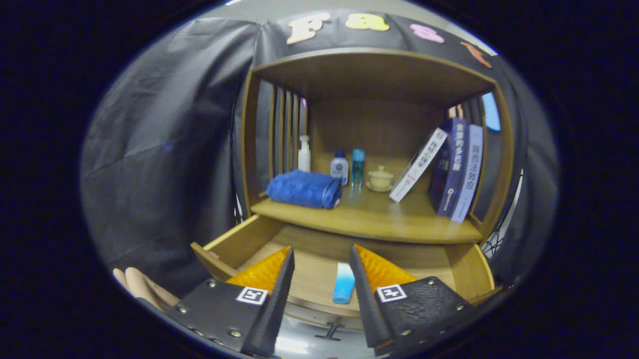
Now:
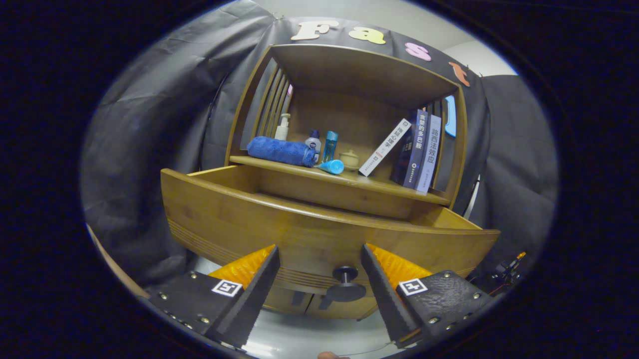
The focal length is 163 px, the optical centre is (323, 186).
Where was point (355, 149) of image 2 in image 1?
[387, 164]
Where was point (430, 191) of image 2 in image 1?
[467, 219]
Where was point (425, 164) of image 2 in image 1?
[463, 190]
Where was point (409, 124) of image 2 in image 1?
[444, 136]
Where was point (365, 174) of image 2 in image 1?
[397, 200]
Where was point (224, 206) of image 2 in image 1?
hidden
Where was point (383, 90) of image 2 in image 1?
[407, 91]
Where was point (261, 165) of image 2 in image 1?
[281, 217]
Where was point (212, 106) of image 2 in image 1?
[232, 132]
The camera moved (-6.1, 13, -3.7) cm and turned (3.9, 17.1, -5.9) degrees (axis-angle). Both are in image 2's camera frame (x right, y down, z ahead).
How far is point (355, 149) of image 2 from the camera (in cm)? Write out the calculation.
Same point in image 1: (387, 164)
Lens distortion: too large to triangulate
Depth ≈ 63.5 cm
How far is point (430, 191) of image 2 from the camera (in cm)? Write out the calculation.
Same point in image 1: (467, 219)
Lens distortion: too large to triangulate
Depth ≈ 39.8 cm
